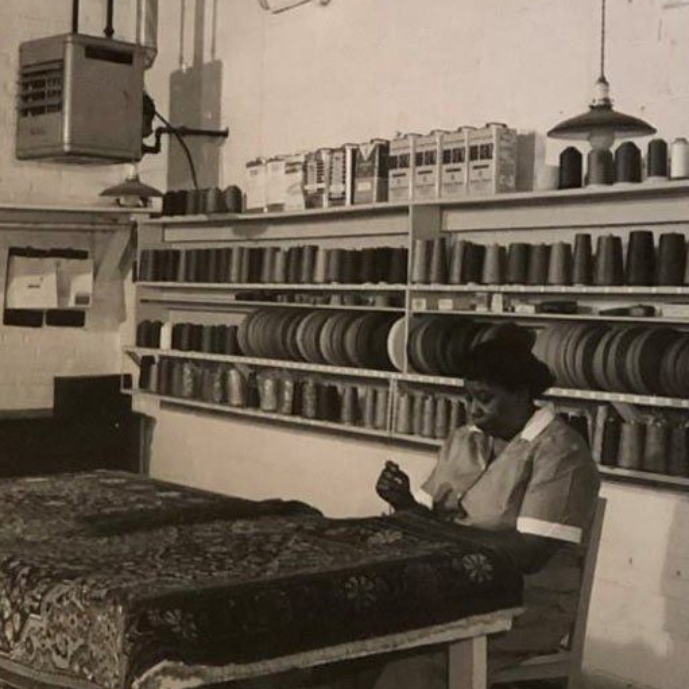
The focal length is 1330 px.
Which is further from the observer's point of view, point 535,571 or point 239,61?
point 239,61

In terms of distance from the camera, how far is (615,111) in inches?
178

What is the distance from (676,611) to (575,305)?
46.6 inches

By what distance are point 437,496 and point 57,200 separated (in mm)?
4199

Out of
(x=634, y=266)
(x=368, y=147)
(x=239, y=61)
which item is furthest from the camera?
(x=239, y=61)

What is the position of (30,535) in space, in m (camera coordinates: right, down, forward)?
(-0.83, 0.51, 3.57)

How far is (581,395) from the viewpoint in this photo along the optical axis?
465cm

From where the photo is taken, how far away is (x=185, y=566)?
312cm

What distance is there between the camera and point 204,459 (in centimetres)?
717

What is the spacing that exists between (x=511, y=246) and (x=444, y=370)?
589mm

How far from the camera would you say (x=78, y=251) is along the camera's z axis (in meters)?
7.81

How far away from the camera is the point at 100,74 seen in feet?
22.2

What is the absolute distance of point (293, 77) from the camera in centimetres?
683

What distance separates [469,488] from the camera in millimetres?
4068

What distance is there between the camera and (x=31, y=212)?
7562 millimetres

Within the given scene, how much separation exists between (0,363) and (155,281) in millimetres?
1046

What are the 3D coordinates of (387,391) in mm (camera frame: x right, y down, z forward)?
(188, 205, 5770)

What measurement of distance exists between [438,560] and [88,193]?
16.9ft

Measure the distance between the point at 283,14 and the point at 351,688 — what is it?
4.25 meters

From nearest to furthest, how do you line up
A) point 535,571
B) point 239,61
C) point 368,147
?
point 535,571 → point 368,147 → point 239,61

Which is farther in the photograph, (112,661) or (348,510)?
(348,510)

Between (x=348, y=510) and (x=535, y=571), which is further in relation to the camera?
(x=348, y=510)

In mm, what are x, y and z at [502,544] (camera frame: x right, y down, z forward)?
(417, 528, 3503)
